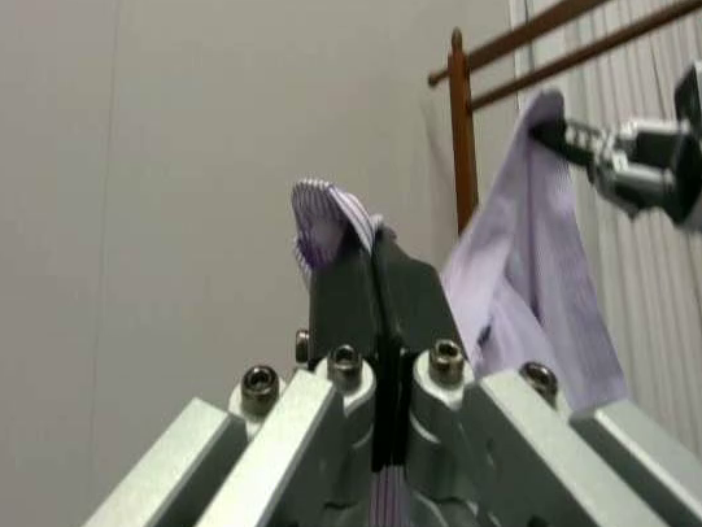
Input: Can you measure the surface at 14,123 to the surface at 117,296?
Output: 204mm
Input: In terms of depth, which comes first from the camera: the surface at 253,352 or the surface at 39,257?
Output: the surface at 39,257
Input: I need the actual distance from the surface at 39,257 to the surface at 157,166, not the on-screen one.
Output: 178mm
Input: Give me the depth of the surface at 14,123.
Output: 496mm
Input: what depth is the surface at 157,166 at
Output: 602mm
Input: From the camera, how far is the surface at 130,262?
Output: 569mm
